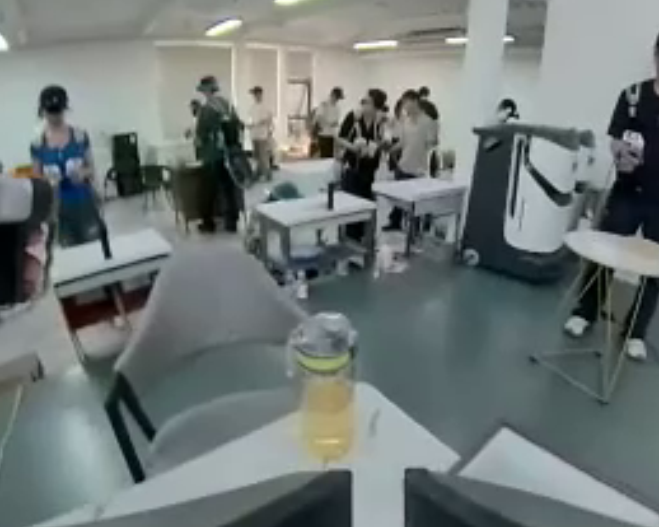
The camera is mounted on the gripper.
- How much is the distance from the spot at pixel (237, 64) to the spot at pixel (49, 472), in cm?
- approx 534.2 centimeters
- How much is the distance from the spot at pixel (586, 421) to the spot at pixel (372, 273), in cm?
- approx 163.3 centimeters
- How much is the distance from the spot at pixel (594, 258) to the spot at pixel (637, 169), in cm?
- approx 68.1 centimeters
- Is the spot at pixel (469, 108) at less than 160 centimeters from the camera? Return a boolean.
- false
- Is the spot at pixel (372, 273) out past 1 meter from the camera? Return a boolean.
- true
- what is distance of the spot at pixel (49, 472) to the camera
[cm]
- Depth: 128.2 centimeters.
